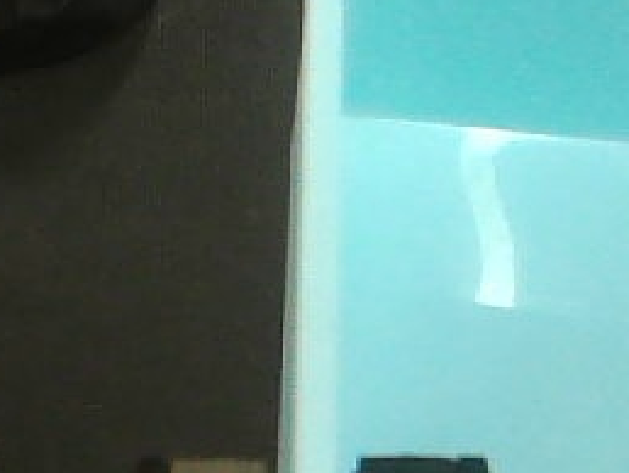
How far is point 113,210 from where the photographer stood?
0.522m

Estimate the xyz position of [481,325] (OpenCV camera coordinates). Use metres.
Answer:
(0.034, 0.018, 0.245)

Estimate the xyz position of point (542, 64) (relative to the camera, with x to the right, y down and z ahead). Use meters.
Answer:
(0.045, -0.034, 0.239)

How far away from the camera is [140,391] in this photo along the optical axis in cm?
47.5

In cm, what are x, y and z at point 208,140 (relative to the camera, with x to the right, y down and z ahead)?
(-4.8, -4.4, 54.7)

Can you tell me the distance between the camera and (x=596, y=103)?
0.801 ft

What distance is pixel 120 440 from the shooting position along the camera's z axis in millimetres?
462

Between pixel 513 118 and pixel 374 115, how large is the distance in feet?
0.096

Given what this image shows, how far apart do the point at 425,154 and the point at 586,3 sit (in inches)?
1.83

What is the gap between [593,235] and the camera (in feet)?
0.798

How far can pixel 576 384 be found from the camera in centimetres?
23.5

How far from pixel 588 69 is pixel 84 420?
288mm

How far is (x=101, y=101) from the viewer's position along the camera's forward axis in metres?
0.553

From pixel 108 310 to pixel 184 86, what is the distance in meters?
0.124

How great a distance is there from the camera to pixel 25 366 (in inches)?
18.79

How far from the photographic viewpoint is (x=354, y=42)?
0.239m

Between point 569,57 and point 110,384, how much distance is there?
0.288 meters

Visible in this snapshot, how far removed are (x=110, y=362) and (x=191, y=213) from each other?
7.9 cm
